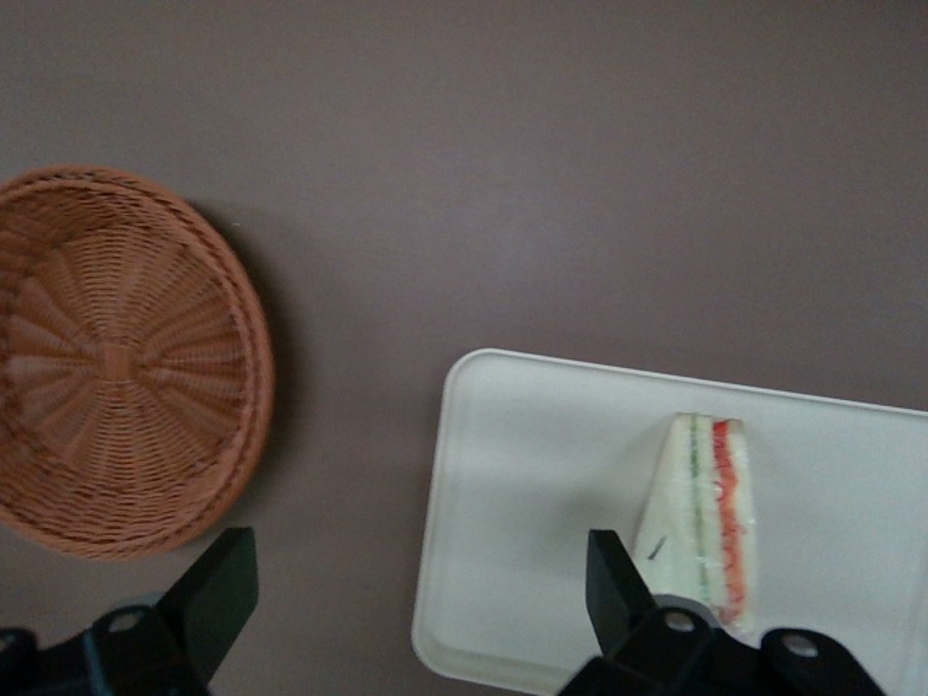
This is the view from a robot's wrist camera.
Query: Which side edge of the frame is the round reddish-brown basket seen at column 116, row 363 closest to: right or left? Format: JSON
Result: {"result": "left"}
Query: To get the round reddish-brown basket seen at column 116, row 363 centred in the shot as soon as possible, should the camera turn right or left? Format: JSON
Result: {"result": "left"}
